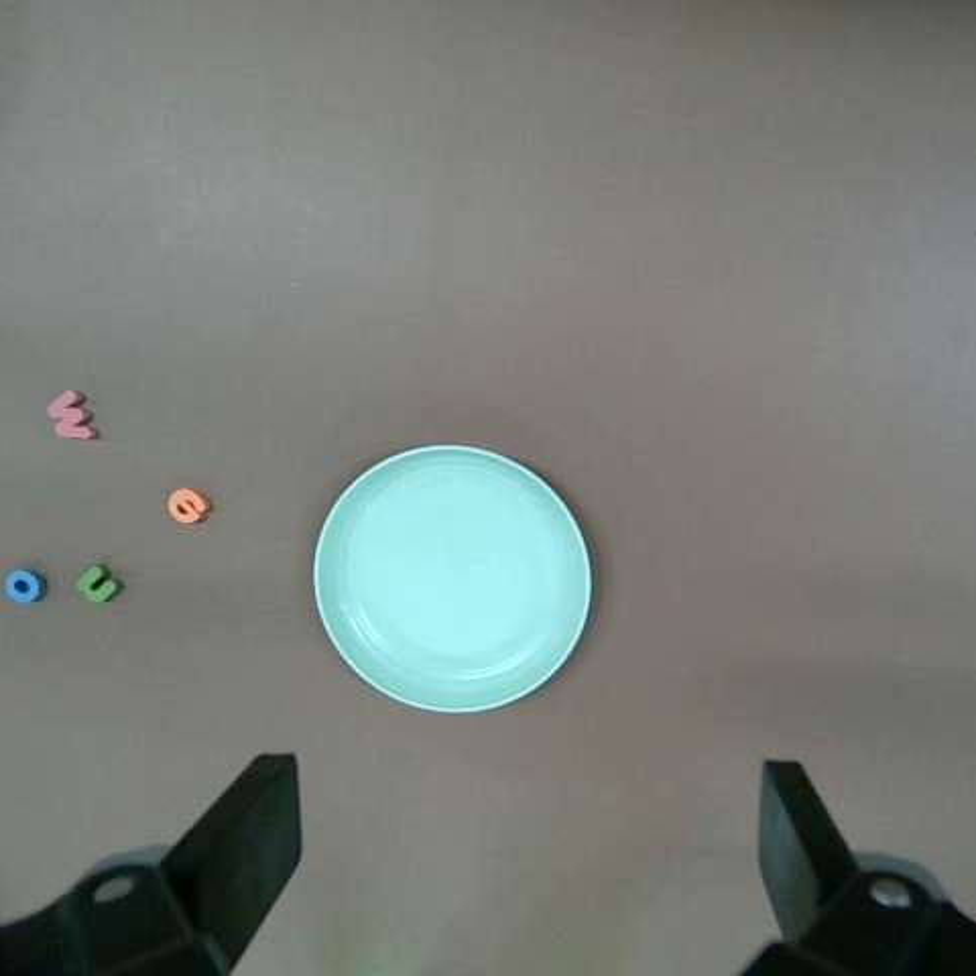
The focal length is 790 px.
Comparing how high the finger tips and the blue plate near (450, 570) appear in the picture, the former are lower.
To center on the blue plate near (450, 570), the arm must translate left.
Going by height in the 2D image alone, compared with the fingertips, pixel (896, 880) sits lower.
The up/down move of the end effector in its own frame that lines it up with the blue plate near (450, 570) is 4.7 cm down.
